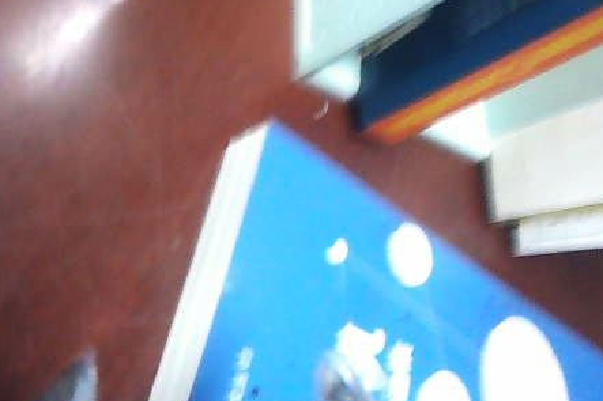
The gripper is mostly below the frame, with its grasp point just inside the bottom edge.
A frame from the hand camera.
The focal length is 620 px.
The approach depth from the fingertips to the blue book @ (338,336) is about 6.8 centimetres.
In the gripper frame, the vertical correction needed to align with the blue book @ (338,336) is 6.1 centimetres down.
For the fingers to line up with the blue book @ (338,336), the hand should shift 3.1 centimetres to the right.
